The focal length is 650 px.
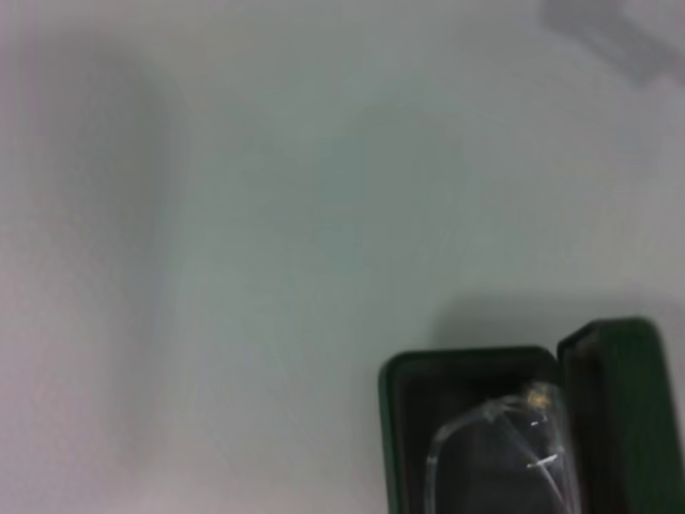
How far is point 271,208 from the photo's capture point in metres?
0.26

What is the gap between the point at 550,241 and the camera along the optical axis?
0.27 metres

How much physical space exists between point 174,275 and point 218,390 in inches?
1.84

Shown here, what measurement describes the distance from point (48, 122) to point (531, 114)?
0.20 metres

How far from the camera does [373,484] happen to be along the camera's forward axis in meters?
0.23

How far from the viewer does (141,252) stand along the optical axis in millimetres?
247

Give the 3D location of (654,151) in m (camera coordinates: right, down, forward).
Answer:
(0.131, -0.046, 0.282)

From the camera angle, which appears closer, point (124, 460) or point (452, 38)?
point (124, 460)

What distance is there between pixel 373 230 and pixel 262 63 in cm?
8.6

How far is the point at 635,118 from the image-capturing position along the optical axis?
0.946ft

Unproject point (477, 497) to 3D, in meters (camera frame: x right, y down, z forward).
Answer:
(0.043, 0.079, 0.217)

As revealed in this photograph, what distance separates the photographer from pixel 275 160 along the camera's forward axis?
26.7 cm

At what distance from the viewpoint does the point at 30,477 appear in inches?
8.56

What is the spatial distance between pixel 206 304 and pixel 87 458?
0.215 ft

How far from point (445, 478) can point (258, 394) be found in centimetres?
7.2

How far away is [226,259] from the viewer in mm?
252

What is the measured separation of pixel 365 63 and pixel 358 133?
34 millimetres

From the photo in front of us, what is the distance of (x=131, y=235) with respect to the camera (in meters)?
0.25

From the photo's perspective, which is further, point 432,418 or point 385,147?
point 385,147

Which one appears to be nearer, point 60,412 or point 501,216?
point 60,412

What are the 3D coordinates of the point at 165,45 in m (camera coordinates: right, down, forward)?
(-0.077, -0.089, 0.271)
